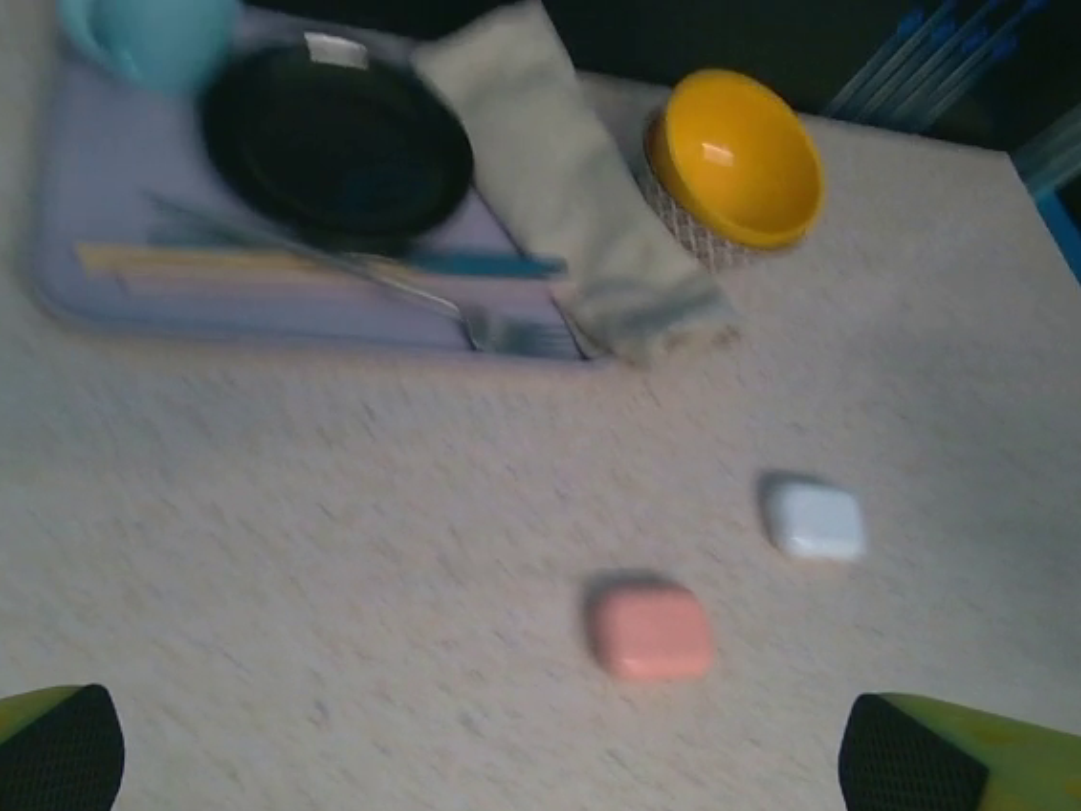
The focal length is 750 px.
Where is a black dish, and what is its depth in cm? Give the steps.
Location: (343, 150)
Opposite edges: (216, 78), (455, 207)
Size in the image = √((455 − 216)² + (207 − 78)²) = 272 px
Real size ≈ 14.1 cm
Depth = focal length × real size / size in the image = 750 × 14.1 / 272 = 38.9 cm
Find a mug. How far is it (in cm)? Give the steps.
Location: (165, 44)
Opposite edges: (75, 44), (230, 44)
Size in the image = 230 − 75 = 155 px
Real size ≈ 7.5 cm
Depth = focal length × real size / size in the image = 750 × 7.5 / 155 = 36.3 cm
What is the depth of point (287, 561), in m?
0.325
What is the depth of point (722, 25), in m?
0.530
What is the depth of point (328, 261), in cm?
37.5
